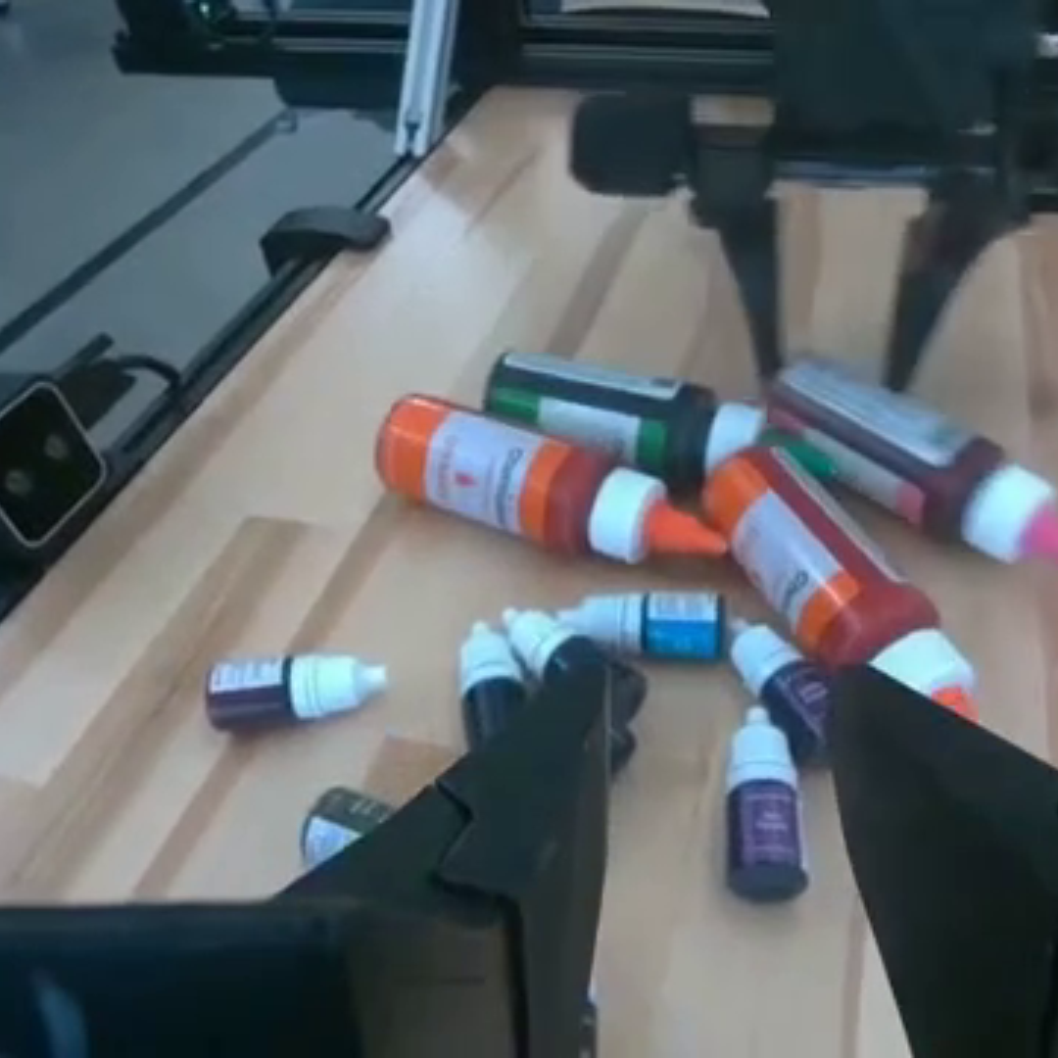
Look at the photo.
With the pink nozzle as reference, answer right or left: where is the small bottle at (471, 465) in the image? left
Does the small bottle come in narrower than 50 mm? yes
